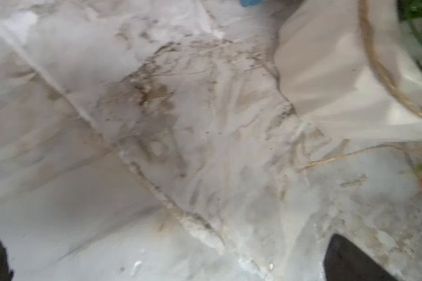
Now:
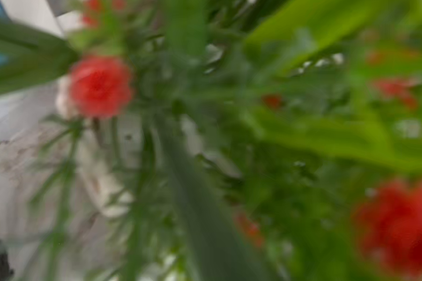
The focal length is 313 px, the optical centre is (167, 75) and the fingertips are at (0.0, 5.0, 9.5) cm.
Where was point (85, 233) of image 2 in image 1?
[273, 129]
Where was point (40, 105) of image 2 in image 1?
[257, 24]
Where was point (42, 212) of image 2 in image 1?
[246, 101]
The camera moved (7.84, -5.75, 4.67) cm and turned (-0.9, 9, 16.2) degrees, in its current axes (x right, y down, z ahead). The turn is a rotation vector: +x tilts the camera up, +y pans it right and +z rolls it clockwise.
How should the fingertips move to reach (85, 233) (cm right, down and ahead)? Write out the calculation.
Match in image 1: (273, 129)
Lens distortion: small
Without the rotation = (273, 129) rotated by (0.9, -9, -16.2) degrees = (231, 98)
Disparity in x = 231 - 85 = 146 px
Pixels from centre = 231 - 167 = 64 px
Depth = (focal length · move right - pixels from centre · move ahead) / disparity = (313 · 7.84 - 64 · 4.67) / 146 = (2453.92 - 298.88) / 146 = 2155.04 / 146 = 14.8 cm
Right of the camera ≈ -3.9 cm
Down from the camera ≈ 7.0 cm
Offset = (right, down, depth) - fingertips = (-3.9, 7.0, 14.8) - (0.0, 5.0, 9.5) = (-3.9, 2.0, 5.3) cm
If I closed now, would that point be between the fingertips? no
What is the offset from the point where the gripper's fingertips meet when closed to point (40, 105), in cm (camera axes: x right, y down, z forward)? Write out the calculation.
Match in image 1: (257, 24)
Lens distortion: small
Without the rotation = (257, 24) rotated by (0.9, -9, -16.2) degrees = (189, 5)
Disparity in x = 189 - 40 = 149 px
Pixels from centre = 189 - 167 = 22 px
Depth = (focal length · move right - pixels from centre · move ahead) / disparity = (313 · 7.84 - 22 · 4.67) / 149 = (2453.92 - 102.74) / 149 = 2351.18 / 149 = 15.8 cm
Right of the camera = (x - centre x) · depth / focal length = (40 - 167) · 15.8 / 313 = -6.4 cm
Down from the camera = (y - centre y) · depth / focal length = (105 - 75) · 15.8 / 313 = 1.5 cm
Offset = (right, down, depth) - fingertips = (-6.4, 1.5, 15.8) - (0.0, 5.0, 9.5) = (-6.4, -3.5, 6.3) cm
If I closed now, would that point be between the fingertips? no
